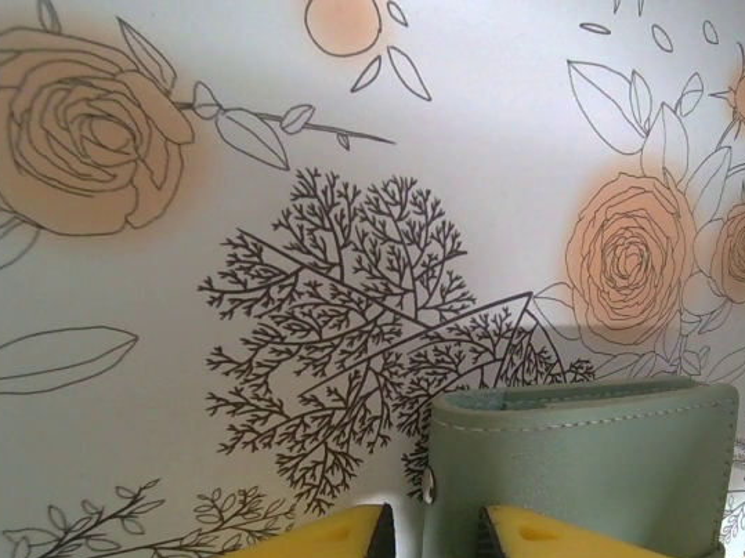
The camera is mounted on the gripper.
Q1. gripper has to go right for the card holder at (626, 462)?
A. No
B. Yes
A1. B.

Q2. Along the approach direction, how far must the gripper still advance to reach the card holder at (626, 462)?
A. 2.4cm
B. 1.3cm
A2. B.

